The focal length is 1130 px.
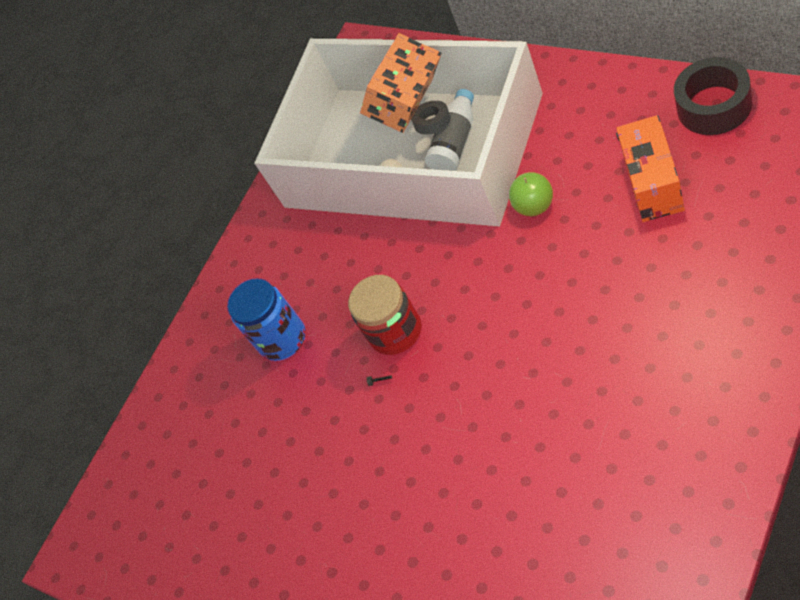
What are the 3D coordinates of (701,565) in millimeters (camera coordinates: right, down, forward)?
(361, 318, 1350)

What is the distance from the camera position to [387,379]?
5.313 ft

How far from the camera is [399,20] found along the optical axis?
9.878 feet

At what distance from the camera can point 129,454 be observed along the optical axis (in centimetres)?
170.4

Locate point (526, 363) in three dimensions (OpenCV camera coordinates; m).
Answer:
(0.176, 0.088, 1.569)

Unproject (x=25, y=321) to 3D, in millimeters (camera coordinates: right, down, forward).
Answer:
(-954, 55, 2869)

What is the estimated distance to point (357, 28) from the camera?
2037mm

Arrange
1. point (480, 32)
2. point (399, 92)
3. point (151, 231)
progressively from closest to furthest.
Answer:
point (399, 92) < point (480, 32) < point (151, 231)

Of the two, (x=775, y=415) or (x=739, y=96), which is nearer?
(x=775, y=415)

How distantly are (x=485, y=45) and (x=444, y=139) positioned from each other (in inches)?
6.19

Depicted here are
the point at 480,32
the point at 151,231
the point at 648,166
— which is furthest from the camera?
the point at 151,231

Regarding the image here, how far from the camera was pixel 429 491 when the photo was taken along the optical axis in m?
1.514

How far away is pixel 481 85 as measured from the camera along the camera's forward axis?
1.830 metres

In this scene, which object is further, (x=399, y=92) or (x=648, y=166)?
(x=399, y=92)

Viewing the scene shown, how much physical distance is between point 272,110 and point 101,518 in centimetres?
156.5

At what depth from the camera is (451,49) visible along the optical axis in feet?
5.822

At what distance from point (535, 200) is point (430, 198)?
0.525 ft

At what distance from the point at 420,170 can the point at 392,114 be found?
0.127 meters

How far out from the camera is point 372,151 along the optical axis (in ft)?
6.118

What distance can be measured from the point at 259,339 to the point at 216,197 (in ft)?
4.280

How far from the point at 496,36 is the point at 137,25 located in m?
1.387

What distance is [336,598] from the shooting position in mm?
1476

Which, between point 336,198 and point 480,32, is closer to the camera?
point 336,198
